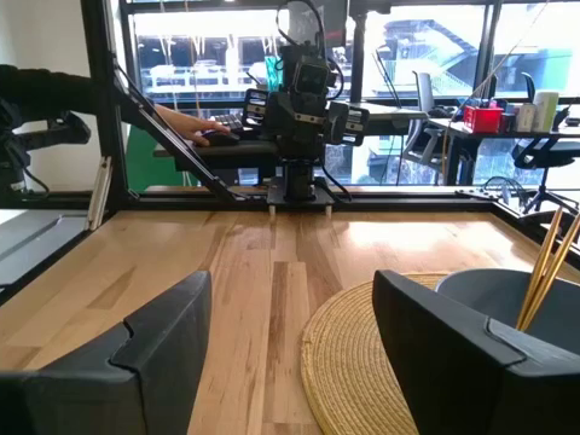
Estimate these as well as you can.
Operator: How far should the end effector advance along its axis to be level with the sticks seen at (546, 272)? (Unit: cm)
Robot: roughly 20.9 centimeters
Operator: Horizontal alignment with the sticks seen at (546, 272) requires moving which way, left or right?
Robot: right
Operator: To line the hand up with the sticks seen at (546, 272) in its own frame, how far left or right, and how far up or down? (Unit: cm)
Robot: right by 24.2 centimeters, down by 10.9 centimeters
